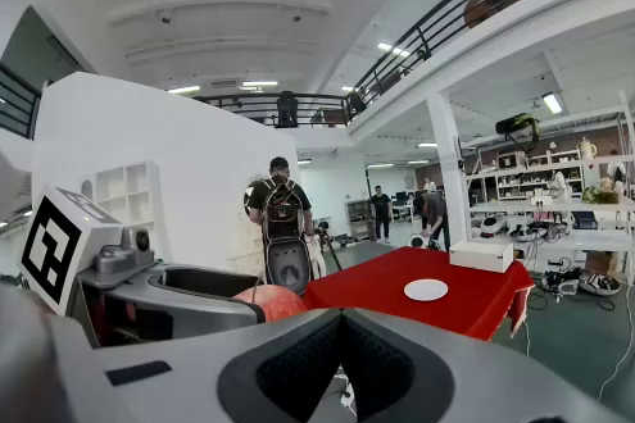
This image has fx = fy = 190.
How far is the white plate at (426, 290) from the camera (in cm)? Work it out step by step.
Physical span ≈ 15.3 cm
Edge pixels: (404, 290), (447, 290)
Span in the image = 447 − 404 = 43 px
Distance = focal length × physical span ÷ span in the image = 190 × 15.3 ÷ 43 = 67.6 cm
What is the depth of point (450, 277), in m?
0.711
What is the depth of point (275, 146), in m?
2.302
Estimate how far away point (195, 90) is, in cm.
468.2
